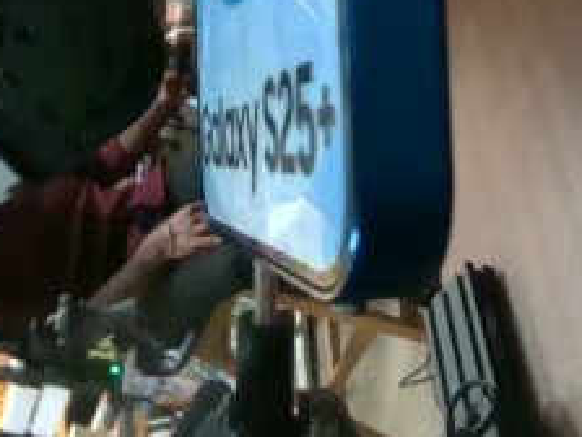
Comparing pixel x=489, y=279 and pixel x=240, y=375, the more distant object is pixel x=489, y=279.
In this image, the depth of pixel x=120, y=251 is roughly 180.5cm.
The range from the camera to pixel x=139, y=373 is 171.8cm.
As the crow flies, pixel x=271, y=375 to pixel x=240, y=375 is 0.4cm.
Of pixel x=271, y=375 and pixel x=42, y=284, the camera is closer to pixel x=271, y=375.
